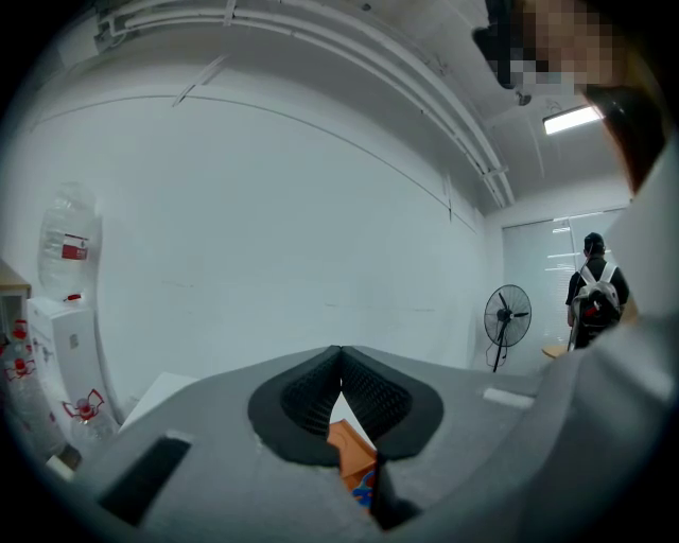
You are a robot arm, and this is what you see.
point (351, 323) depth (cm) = 90
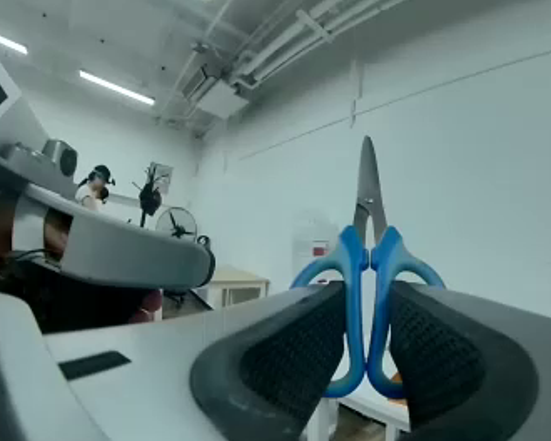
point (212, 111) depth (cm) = 356
